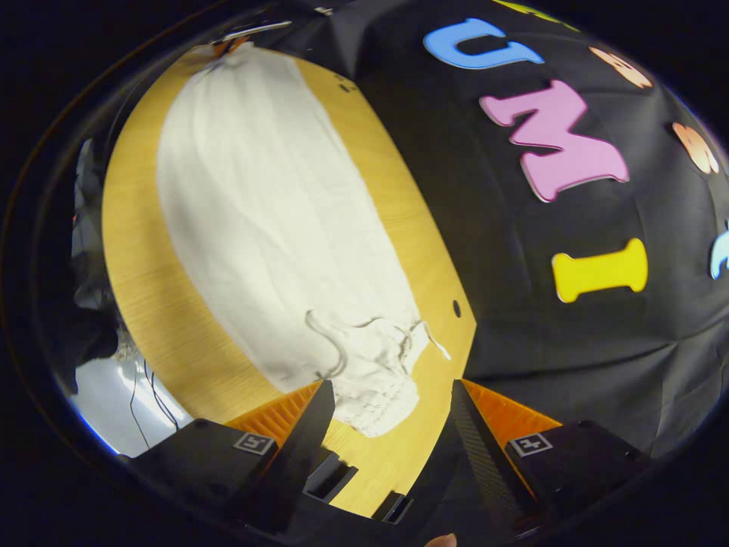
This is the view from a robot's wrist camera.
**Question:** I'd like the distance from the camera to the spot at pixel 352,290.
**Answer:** Estimated at 311 mm.

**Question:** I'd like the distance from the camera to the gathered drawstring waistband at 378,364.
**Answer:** Estimated at 277 mm.

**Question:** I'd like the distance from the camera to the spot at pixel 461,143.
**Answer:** Estimated at 548 mm.

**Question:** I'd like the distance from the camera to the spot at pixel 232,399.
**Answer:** Estimated at 156 mm.

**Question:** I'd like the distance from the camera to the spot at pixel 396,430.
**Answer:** Estimated at 267 mm.

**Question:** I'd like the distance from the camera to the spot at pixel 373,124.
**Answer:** Estimated at 627 mm.

